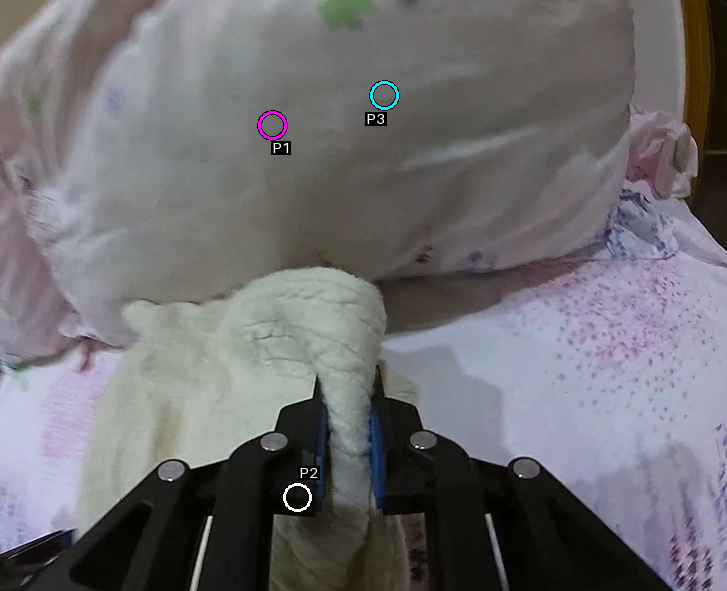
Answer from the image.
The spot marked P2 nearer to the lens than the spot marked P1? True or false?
True
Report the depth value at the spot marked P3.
About 11.7 cm
